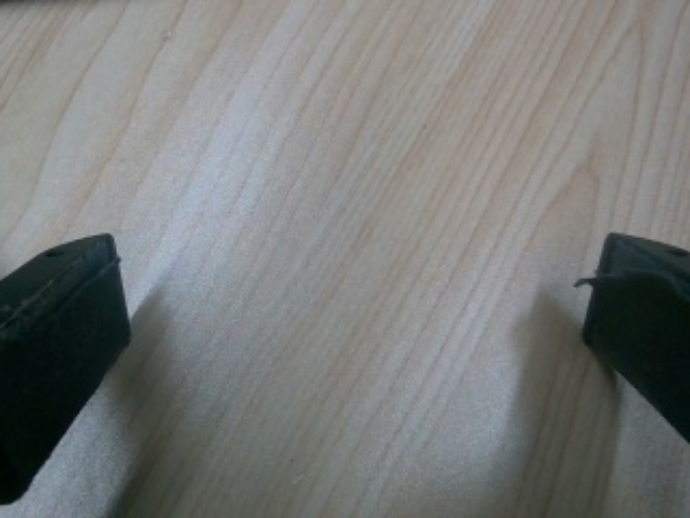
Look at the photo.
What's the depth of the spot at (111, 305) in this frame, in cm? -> It's roughly 7.6cm from the lens.
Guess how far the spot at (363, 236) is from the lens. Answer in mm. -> 104mm.
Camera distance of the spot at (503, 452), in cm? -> 8.8cm or so.
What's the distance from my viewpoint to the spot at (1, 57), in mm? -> Maybe 120mm.
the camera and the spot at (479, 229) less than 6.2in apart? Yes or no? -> Yes
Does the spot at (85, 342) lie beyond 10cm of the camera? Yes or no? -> No
